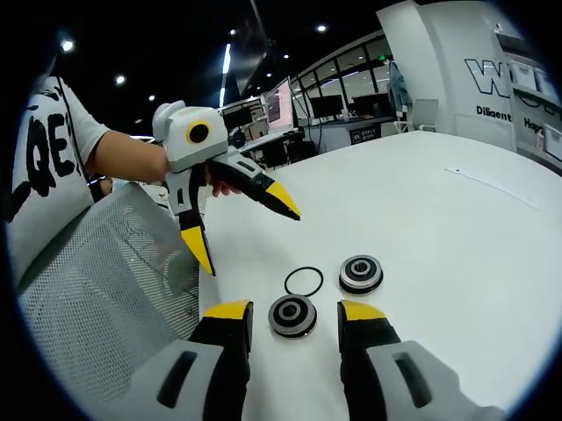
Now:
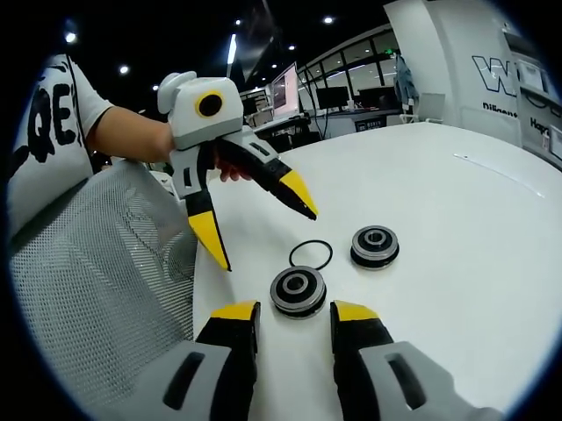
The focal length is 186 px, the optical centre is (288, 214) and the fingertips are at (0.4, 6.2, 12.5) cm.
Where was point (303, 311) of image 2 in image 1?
[297, 333]
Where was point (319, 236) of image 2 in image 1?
[310, 262]
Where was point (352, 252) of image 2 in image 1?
[340, 280]
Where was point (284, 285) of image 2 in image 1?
[280, 312]
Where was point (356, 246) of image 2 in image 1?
[343, 275]
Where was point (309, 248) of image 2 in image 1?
[302, 275]
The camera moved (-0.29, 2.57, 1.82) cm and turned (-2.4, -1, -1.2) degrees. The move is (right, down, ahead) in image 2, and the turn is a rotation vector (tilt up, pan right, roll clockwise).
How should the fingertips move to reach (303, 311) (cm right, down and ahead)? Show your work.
Same point in image 1: (297, 333)
Lens distortion: too large to triangulate
Estimated depth ≈ 11.8 cm
Right of the camera ≈ 1.0 cm
Down from the camera ≈ 6.8 cm
From the fingertips = (right, down, depth) - fingertips = (1.0, 6.8, 11.8) - (0.4, 6.2, 12.5) = (0.6, 0.6, -0.7) cm
Is that point where the fingertips would close? yes
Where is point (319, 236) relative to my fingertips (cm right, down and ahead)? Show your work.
Same point in image 1: (310, 262)
Lens distortion: too large to triangulate
Estimated depth ≈ 20.4 cm
Right of the camera = (x - centre x) * depth / focal length = (319 - 288) * 20.4 / 186 = 3.4 cm
Down from the camera = (y - centre y) * depth / focal length = (236 - 214) * 20.4 / 186 = 2.4 cm
From the fingertips = (right, down, depth) - fingertips = (3.4, 2.4, 20.4) - (0.4, 6.2, 12.5) = (3.0, -3.8, 7.9) cm
Is that point where the fingertips would close? no
